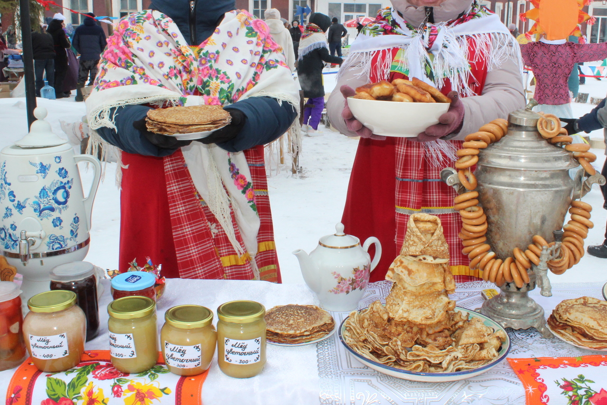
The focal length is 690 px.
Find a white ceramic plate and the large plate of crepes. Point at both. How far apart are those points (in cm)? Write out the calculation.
White ceramic plate: pixel (427, 374), depth ≈ 124.7 cm
Large plate of crepes: pixel (424, 319), depth ≈ 131.3 cm
Gap in the image plane ≈ 8.4 cm
Depth gap = 131.3 - 124.7 = 6.6 cm
Total distance = sqrt(gap in the image plane^2 + depth gap^2) = sqrt(8.4^2 + 6.6^2) = 10.7 cm
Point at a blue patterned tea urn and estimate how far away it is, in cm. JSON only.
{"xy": [39, 202], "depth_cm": 150.6}
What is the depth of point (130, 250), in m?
2.01
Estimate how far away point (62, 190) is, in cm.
152.7
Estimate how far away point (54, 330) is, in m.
1.27
